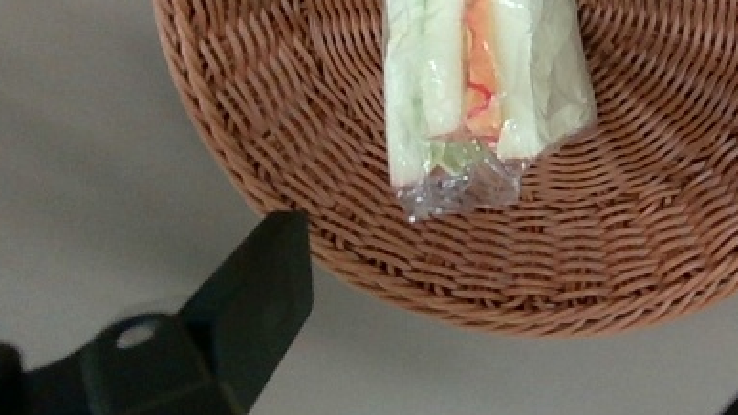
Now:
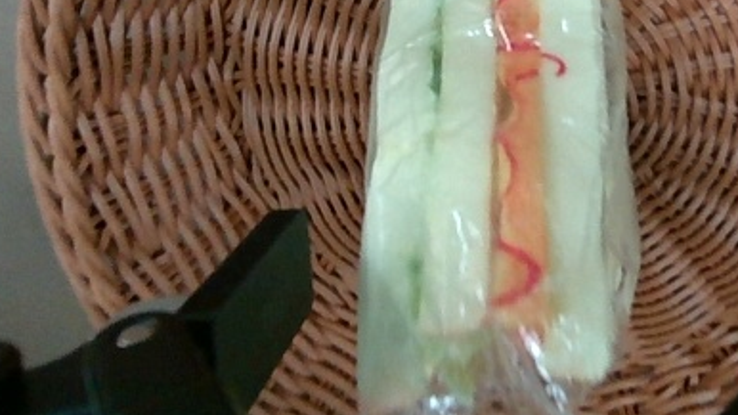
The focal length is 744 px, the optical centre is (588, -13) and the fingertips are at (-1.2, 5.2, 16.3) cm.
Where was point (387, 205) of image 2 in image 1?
[396, 67]
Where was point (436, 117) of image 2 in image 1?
[423, 9]
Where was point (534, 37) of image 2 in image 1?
out of view
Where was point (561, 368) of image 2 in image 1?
[508, 153]
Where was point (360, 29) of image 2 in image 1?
out of view
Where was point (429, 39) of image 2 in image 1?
out of view
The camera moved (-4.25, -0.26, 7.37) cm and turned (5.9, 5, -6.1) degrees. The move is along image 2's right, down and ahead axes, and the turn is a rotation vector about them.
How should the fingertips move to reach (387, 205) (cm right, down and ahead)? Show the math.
Match in image 1: (396, 67)
Lens distortion: small
With the camera's turn undone = (396, 67) rotated by (-5.9, -5, 6.1) degrees = (309, 123)
Parallax in y = 123 - 205 = -82 px
Pixels from centre = 123 - (-13) = 136 px
Depth = (focal length * move down - pixels from centre * move ahead) / parallax = (744 * (-0.26) - 136 * 7.37) / (-82) = (-193.44 - 1002.32) / (-82) = -1195.76 / (-82) = 14.6 cm
Right of the camera = (x - centre x) * depth / focal length = (387 - 588) * 14.6 / 744 = -3.9 cm
Down from the camera = (y - centre y) * depth / focal length = (205 - (-13)) * 14.6 / 744 = 4.3 cm
Offset = (right, down, depth) - fingertips = (-3.9, 4.3, 14.6) - (-1.2, 5.2, 16.3) = (-2.7, -0.9, -1.7) cm
Between the fingers? maybe
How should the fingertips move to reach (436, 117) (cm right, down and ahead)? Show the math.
Match in image 1: (423, 9)
Lens distortion: small
With the camera's turn undone = (423, 9) rotated by (-5.9, -5, 6.1) degrees = (346, 66)
Parallax in x = 346 - 436 = -90 px
Pixels from centre = 346 - 588 = -242 px
Depth = (focal length * move right - pixels from centre * move ahead) / parallax = (744 * (-4.25) - (-242) * 7.37) / (-90) = (-3162 - (-1783.54)) / (-90) = -1378.46 / (-90) = 15.3 cm
Right of the camera = (x - centre x) * depth / focal length = (436 - 588) * 15.3 / 744 = -3.1 cm
Down from the camera = (y - centre y) * depth / focal length = (117 - (-13)) * 15.3 / 744 = 2.7 cm
Offset = (right, down, depth) - fingertips = (-3.1, 2.7, 15.3) - (-1.2, 5.2, 16.3) = (-1.9, -2.5, -1.0) cm
Between the fingers? no
